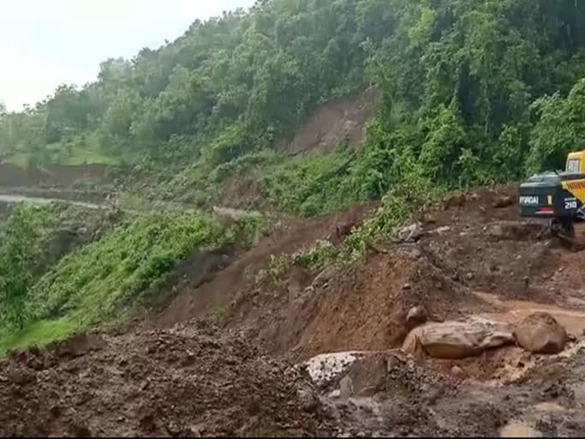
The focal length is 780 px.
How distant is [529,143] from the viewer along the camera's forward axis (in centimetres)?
2320

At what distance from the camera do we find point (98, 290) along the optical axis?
2823 cm

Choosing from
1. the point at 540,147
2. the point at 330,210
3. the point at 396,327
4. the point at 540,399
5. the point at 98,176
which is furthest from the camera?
the point at 98,176

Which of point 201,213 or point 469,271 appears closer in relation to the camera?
point 469,271

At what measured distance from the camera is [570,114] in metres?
21.2

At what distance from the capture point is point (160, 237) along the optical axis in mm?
28649

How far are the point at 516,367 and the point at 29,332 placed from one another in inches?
816

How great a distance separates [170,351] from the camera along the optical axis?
7.71 meters

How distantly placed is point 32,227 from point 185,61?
27.9 meters

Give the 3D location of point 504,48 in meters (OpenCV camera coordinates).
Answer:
(6.77, -5.45, 24.84)

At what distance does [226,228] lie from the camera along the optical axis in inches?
1030

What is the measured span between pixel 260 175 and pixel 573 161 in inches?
709

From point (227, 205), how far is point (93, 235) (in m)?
6.83

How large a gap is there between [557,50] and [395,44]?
8.27 meters

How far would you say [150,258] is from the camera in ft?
85.6

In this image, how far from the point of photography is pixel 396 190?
68.0ft

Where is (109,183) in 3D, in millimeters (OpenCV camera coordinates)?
(-10582, -2052, 44628)

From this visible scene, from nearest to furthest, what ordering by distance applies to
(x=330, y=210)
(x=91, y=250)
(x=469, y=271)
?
(x=469, y=271), (x=330, y=210), (x=91, y=250)

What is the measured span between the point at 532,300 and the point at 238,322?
688 cm

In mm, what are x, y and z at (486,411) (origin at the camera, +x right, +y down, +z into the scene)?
(1941, 1928, 7807)

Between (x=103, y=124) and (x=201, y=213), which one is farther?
(x=103, y=124)

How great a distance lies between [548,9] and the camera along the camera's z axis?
2627 cm

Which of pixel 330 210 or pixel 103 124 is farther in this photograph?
pixel 103 124
